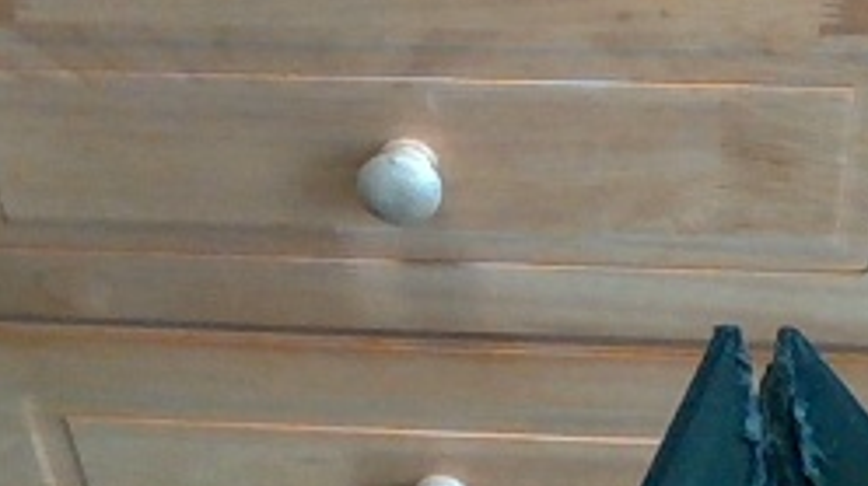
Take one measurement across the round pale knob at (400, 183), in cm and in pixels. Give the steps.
Real span ≈ 2.7 cm
Edges: (400, 138), (400, 225)
Span in pixels = 225 − 138 = 87 px
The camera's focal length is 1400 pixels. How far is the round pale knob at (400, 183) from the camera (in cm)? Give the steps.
Depth = focal length × real span ÷ span in pixels = 1400 × 2.7 ÷ 87 = 43.4 cm
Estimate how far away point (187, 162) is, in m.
0.431
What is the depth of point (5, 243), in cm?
45.5
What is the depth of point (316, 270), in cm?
45.2
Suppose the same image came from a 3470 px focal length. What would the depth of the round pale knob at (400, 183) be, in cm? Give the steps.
Depth = focal length × real span ÷ span in pixels = 3470 × 2.7 ÷ 87 = 107.7 cm
